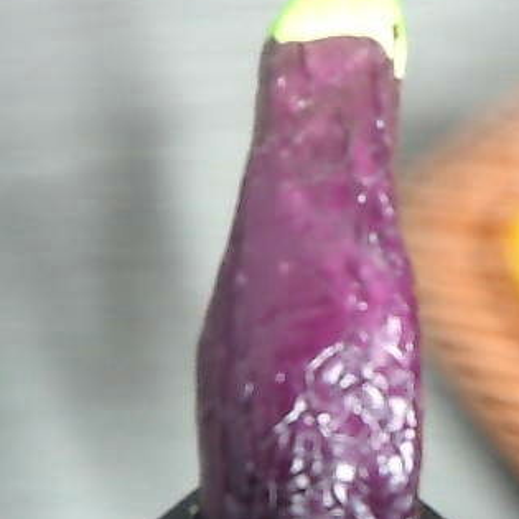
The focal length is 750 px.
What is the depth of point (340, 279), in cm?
8.5
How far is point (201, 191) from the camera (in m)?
0.31
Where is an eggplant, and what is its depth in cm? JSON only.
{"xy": [308, 353], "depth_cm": 8.3}
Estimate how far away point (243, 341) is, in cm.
8.5
